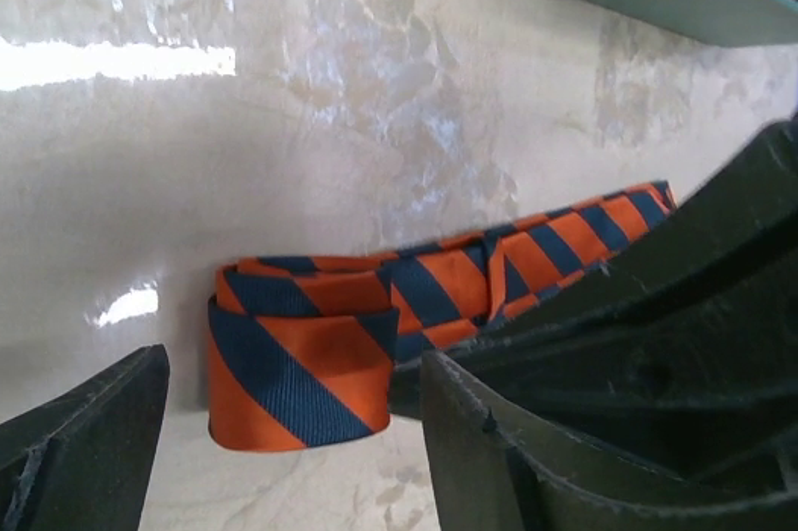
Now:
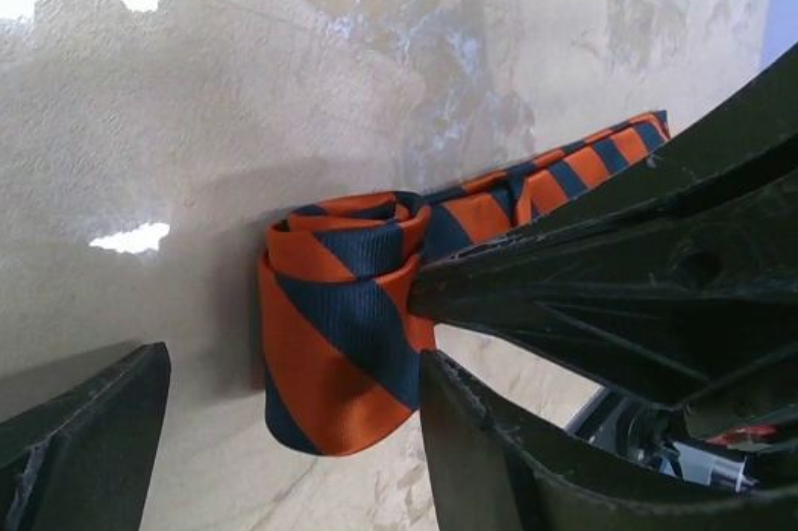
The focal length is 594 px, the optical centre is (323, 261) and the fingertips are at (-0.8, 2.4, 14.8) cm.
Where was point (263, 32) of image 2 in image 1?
[259, 121]
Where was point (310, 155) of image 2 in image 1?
[296, 213]
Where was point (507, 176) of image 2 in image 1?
[483, 237]
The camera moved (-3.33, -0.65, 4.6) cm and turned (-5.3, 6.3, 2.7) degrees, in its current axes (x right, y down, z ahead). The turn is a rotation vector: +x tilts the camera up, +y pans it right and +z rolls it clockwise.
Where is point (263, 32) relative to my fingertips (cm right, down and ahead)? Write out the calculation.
In image 1: (259, 121)
Lens distortion: small
Without the rotation = (259, 121) rotated by (5.3, -6.3, -2.7) degrees = (181, 63)
Parallax in x = 181 - 263 = -82 px
Pixels from centre = 181 - 323 = -142 px
Depth = (focal length * move right - pixels from centre * move ahead) / parallax = (594 * (-3.33) - (-142) * 4.6) / (-82) = (-1978.02 - (-653.2)) / (-82) = -1324.82 / (-82) = 16.2 cm
Right of the camera = (x - centre x) * depth / focal length = (263 - 323) * 16.2 / 594 = -1.6 cm
Down from the camera = (y - centre y) * depth / focal length = (32 - 261) * 16.2 / 594 = -6.2 cm
From the fingertips = (right, down, depth) - fingertips = (-1.6, -6.2, 16.2) - (-0.8, 2.4, 14.8) = (-0.8, -8.6, 1.4) cm
Would closing now pinch that exact spot? no
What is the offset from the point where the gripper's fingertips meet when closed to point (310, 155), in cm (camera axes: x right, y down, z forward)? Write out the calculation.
In image 1: (296, 213)
Lens distortion: small
Without the rotation = (296, 213) rotated by (5.3, -6.3, -2.7) degrees = (226, 159)
Parallax in x = 226 - 310 = -84 px
Pixels from centre = 226 - 323 = -97 px
Depth = (focal length * move right - pixels from centre * move ahead) / parallax = (594 * (-3.33) - (-97) * 4.6) / (-84) = (-1978.02 - (-446.2)) / (-84) = -1531.82 / (-84) = 18.2 cm
Right of the camera = (x - centre x) * depth / focal length = (310 - 323) * 18.2 / 594 = -0.4 cm
Down from the camera = (y - centre y) * depth / focal length = (155 - 261) * 18.2 / 594 = -3.2 cm
From the fingertips = (right, down, depth) - fingertips = (-0.4, -3.2, 18.2) - (-0.8, 2.4, 14.8) = (0.4, -5.6, 3.4) cm
Would closing now pinch that exact spot? no
